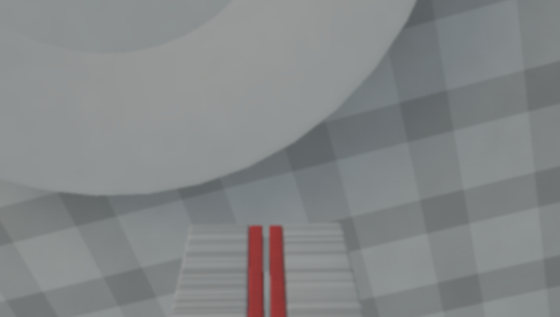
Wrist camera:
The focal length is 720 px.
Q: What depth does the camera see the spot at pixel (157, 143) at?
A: 9 inches
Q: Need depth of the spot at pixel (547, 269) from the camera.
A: 12 inches
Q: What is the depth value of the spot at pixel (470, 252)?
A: 11 inches
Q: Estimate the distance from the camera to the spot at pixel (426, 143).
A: 10 inches
